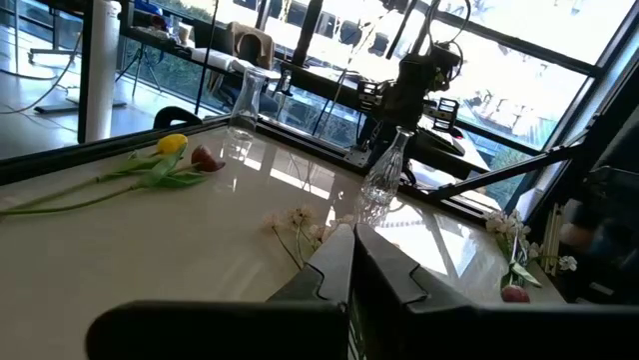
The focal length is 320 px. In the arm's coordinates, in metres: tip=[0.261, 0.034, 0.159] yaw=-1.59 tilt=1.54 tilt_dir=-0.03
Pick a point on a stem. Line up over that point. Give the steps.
Stem: at (132, 188)
Spot straight below the gripper: below the picture
Gap right in the picture ~ -0.197 m
Gap up in the picture ~ 0.261 m
Picture right, in the arm's axes = (cos(yaw), sin(yaw)) = (cos(-1.59), sin(-1.59)) = (-0.019, -1.000)
Picture up, in the arm's axes = (-sin(yaw), cos(yaw)) = (1.000, -0.019)
Move = gap right * picture right + gap up * picture up = -0.197 * (-0.019, -1.000) + 0.261 * (1.000, -0.019) = (0.265, 0.192) m
New position = tip + move = (0.261, 0.034) + (0.265, 0.192) = (0.526, 0.226) m
Distance to move = sqrt(0.265**2 + 0.192**2) = 0.327 m
Lined up already (within 0.02 m)? 0.327 >= 0.02, so no
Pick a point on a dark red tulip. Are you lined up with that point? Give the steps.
Dark red tulip: at (210, 165)
Spot straight below the gripper: below the picture
Gap right in the picture ~ -0.139 m
Gap up in the picture ~ 0.369 m
Picture right, in the arm's axes = (cos(yaw), sin(yaw)) = (cos(-1.59), sin(-1.59)) = (-0.019, -1.000)
Picture up, in the arm's axes = (-sin(yaw), cos(yaw)) = (1.000, -0.019)
Move = gap right * picture right + gap up * picture up = -0.139 * (-0.019, -1.000) + 0.369 * (1.000, -0.019) = (0.372, 0.132) m
New position = tip + move = (0.261, 0.034) + (0.372, 0.132) = (0.633, 0.166) m
Distance to move = sqrt(0.372**2 + 0.132**2) = 0.395 m
Lined up (within 0.02 m)? 0.395 >= 0.02, so no
